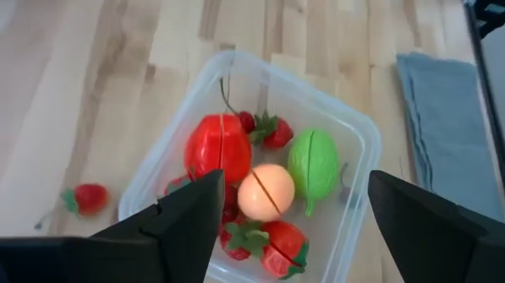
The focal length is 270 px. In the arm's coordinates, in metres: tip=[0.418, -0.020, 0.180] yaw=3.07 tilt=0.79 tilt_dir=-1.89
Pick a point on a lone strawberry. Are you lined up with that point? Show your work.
Lone strawberry: at (86, 198)
Going straight down, the gripper lands at: (247, 217)
Gap right in the image ~ -0.130 m
Gap up in the image ~ 0.014 m
Image right, in the arm's axes = (cos(yaw), sin(yaw)) = (cos(3.07), sin(3.07)) = (-0.997, 0.072)
Image up, in the arm's axes = (-sin(yaw), cos(yaw)) = (-0.072, -0.997)
Move = gap right * image right + gap up * image up = -0.130 * (-0.997, 0.072) + 0.014 * (-0.072, -0.997) = (0.129, -0.023) m
Goal = tip + move = (0.418, -0.020) + (0.129, -0.023) = (0.547, -0.043) m
Distance to move = sqrt(0.129**2 + (-0.023)**2) = 0.131 m
Lined up (within 0.02 m)? 0.131 >= 0.02, so no
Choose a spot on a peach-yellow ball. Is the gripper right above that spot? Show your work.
Peach-yellow ball: at (266, 193)
Going straight down, the gripper lands at: (247, 217)
Gap right in the image ~ 0.012 m
Gap up in the image ~ 0.018 m
Image right, in the arm's axes = (cos(yaw), sin(yaw)) = (cos(3.07), sin(3.07)) = (-0.997, 0.072)
Image up, in the arm's axes = (-sin(yaw), cos(yaw)) = (-0.072, -0.997)
Move = gap right * image right + gap up * image up = 0.012 * (-0.997, 0.072) + 0.018 * (-0.072, -0.997) = (-0.013, -0.017) m
Goal = tip + move = (0.418, -0.020) + (-0.013, -0.017) = (0.405, -0.037) m
Distance to move = sqrt((-0.013)**2 + (-0.017)**2) = 0.021 m
Lined up (within 0.02 m)? 0.021 >= 0.02, so no
